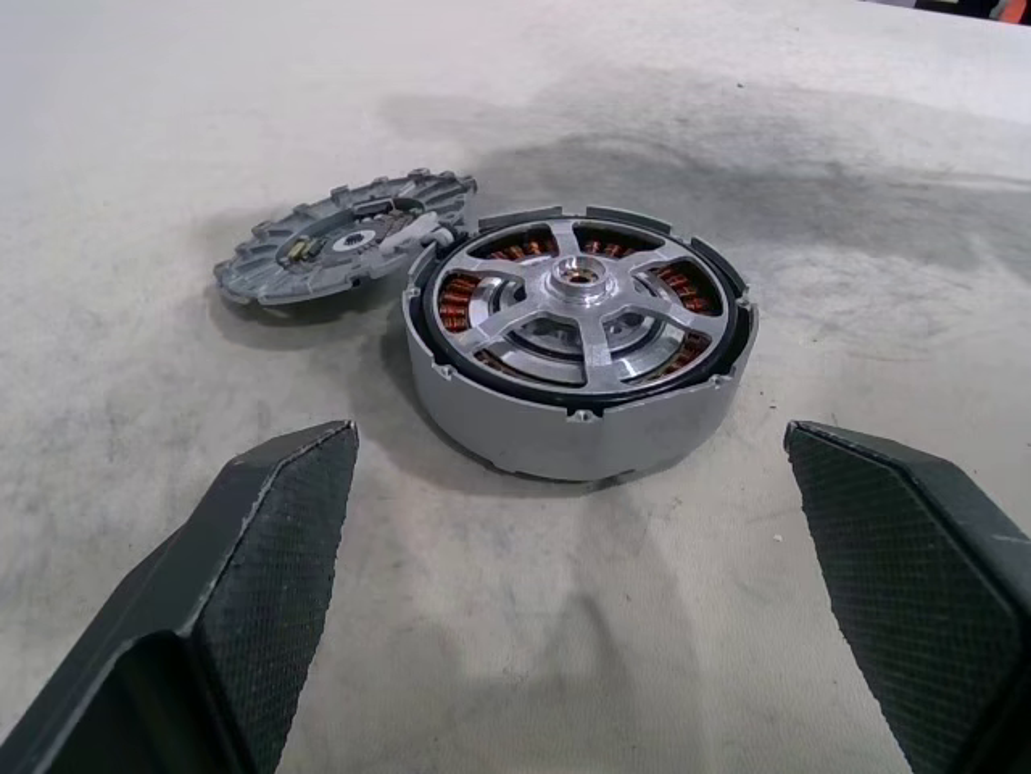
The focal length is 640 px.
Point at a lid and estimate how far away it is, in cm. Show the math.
Location: (342, 241)
Edge pixels: (217, 285), (476, 189)
Span in pixels = √((476 − 217)² + (285 − 189)²) = 276 px
Actual span ≈ 8.8 cm
Depth = focal length × actual span ÷ span in pixels = 640 × 8.8 ÷ 276 = 20.4 cm
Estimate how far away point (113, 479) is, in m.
0.142
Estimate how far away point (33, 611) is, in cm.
11.8
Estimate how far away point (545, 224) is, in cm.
18.3
